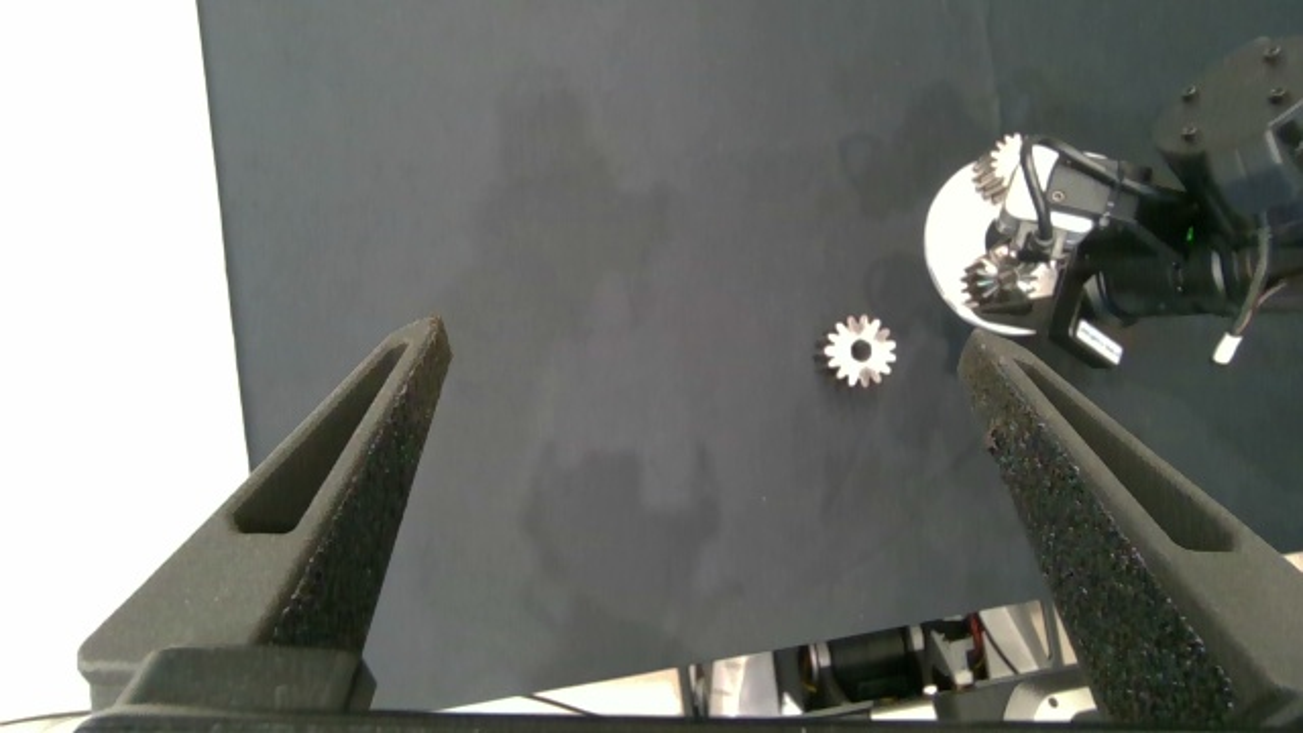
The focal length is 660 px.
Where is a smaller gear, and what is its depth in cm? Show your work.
Position in the image: (862, 347)
Opposite edges: (835, 326), (883, 374)
Size in the image = √((883 − 835)² + (374 − 326)²) = 68 px
True size ≈ 4.6 cm
Distance from the camera = focal length × true size ÷ size in the image = 660 × 4.6 ÷ 68 = 44.6 cm
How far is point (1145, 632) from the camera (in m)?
0.077
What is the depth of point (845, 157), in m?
0.509
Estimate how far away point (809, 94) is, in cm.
51.2
